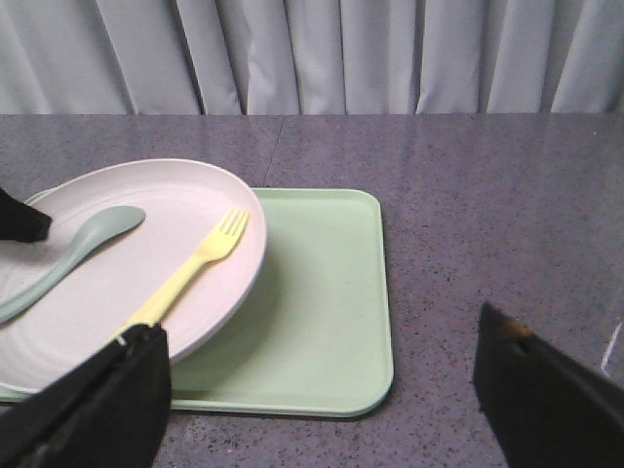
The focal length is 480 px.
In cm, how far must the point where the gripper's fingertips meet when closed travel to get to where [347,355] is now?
24.3

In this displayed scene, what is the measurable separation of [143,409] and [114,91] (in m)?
0.734

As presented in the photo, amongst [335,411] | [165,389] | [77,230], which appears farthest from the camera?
[77,230]

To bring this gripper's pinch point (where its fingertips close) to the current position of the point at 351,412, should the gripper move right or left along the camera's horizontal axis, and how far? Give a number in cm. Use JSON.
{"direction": "right", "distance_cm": 2.4}

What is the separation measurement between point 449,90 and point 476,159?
0.162 meters

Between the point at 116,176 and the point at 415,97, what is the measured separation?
0.455 meters

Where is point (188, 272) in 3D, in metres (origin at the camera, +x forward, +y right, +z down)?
(0.402, -0.101, 0.042)

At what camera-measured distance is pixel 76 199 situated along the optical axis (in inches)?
18.16

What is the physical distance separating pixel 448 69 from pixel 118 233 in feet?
1.633

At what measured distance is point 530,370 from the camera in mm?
89

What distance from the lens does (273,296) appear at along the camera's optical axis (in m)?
0.400

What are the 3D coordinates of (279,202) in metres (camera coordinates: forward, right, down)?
(0.520, -0.032, -0.022)

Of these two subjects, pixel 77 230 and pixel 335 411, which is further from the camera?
pixel 77 230

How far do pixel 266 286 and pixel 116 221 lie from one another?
16.4 centimetres

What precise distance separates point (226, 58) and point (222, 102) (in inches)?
2.55

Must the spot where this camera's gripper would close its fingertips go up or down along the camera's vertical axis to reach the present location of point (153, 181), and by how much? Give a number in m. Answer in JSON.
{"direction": "up", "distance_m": 0.073}

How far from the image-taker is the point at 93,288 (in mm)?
409

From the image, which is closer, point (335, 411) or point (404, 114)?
point (335, 411)

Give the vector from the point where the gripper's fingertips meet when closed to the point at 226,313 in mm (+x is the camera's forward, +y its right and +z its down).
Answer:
(204, -58, 28)

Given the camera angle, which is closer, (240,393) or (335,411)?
(335,411)

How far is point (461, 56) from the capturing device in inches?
26.48

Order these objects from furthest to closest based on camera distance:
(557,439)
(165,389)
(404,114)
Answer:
(404,114) → (165,389) → (557,439)

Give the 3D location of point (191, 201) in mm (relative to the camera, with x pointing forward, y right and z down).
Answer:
(487, -119, -22)

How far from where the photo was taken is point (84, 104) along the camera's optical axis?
0.760 m

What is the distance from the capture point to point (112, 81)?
736 mm

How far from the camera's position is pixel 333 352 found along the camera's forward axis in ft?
1.153

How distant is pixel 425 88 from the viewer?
0.706 m
